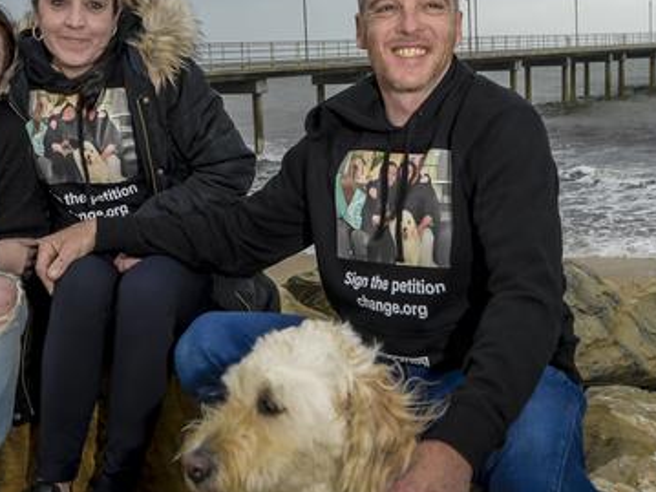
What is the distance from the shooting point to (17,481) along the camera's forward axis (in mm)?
3476

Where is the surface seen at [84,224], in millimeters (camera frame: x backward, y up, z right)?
(-3339, 77, -850)

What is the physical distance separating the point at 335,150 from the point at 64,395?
1177 millimetres

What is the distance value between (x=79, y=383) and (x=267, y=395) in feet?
3.14

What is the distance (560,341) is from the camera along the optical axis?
2.88 meters

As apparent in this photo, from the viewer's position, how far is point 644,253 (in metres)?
11.8

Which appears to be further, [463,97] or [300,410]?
[463,97]

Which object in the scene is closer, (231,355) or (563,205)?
(231,355)

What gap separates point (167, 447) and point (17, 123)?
133 cm

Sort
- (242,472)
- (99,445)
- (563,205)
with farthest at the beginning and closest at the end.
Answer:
(563,205) > (99,445) > (242,472)

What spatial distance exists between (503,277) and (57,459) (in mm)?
1569

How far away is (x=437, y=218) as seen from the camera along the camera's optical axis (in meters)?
2.91

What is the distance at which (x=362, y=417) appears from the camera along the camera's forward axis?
89.5 inches

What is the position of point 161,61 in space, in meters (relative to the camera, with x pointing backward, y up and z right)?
(-3.58, 0.69, -0.62)

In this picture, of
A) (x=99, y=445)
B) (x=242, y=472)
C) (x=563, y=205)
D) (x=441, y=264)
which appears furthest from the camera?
(x=563, y=205)

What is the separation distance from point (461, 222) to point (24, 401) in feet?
5.74

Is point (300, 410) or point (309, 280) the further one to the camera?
point (309, 280)

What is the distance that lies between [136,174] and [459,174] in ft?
4.44

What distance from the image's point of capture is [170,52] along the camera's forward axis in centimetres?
360

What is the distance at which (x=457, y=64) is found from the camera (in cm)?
308

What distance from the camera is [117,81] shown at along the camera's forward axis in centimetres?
363

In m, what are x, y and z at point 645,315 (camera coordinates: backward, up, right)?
(-5.78, -0.41, 1.87)

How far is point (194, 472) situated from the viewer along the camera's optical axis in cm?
230
